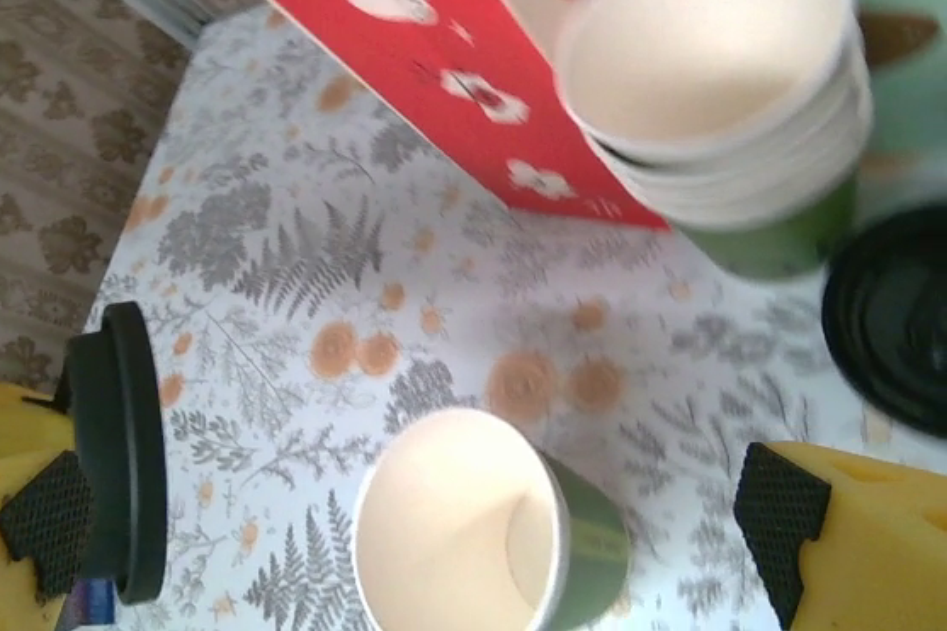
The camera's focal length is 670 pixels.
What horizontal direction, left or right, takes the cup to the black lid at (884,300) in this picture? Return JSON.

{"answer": "right"}

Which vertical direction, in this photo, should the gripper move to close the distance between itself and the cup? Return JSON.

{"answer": "down"}

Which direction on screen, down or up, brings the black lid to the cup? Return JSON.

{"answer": "down"}

